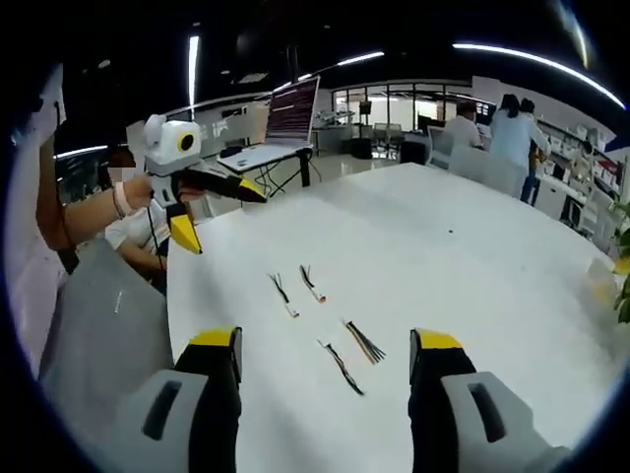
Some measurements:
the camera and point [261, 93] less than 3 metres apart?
No.
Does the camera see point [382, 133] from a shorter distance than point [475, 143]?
No.
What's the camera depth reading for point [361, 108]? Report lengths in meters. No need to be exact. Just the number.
4.0
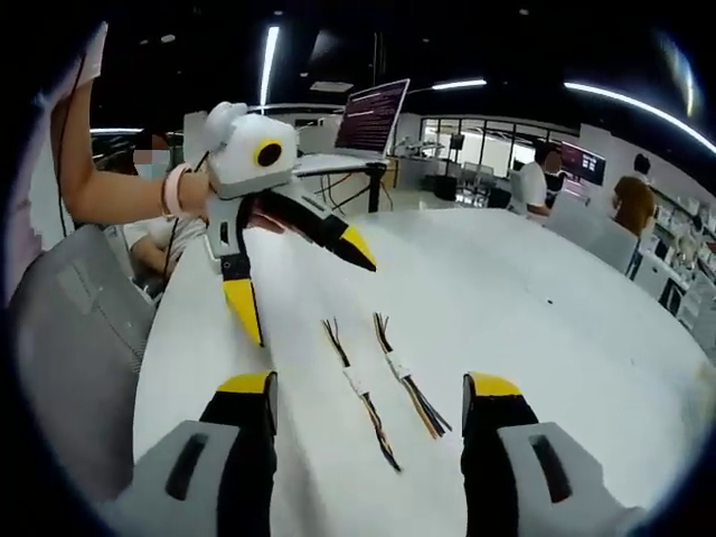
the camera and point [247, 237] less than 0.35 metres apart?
No.
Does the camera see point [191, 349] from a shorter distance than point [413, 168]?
Yes.
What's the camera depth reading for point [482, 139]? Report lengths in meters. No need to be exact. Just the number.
4.6
